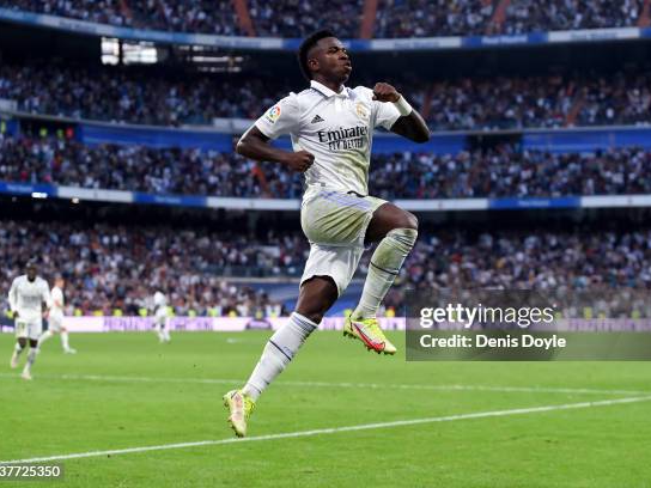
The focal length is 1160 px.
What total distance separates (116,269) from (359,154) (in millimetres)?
51600

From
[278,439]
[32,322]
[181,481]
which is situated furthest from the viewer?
[32,322]

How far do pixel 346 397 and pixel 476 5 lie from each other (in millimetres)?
50103

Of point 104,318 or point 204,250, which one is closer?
point 104,318

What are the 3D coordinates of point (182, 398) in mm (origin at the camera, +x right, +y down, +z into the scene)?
(-2506, 2716, 20330)

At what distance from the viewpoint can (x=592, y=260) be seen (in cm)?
6183

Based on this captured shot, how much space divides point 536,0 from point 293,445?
5642 centimetres

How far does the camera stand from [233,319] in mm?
57498

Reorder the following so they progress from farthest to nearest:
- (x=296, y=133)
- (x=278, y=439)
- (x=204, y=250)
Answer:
(x=204, y=250) → (x=278, y=439) → (x=296, y=133)

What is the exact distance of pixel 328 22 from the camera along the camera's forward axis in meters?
68.1

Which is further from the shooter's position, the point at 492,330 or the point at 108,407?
the point at 492,330

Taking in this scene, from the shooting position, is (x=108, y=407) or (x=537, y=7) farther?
(x=537, y=7)

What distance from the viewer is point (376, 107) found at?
28.5 feet

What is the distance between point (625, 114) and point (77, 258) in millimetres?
30935

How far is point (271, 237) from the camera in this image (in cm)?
6729

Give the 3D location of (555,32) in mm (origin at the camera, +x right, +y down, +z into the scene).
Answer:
(12728, -11670, 63847)

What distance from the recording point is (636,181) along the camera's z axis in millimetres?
62484

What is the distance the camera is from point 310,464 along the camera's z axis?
40.8 ft

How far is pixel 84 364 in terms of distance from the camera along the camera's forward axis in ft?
97.7

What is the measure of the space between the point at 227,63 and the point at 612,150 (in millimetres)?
23206

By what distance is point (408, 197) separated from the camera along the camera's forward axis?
65.1 meters

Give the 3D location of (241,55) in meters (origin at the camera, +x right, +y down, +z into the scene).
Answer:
(-5.06, -11.31, 69.57)

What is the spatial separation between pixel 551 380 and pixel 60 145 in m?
42.1
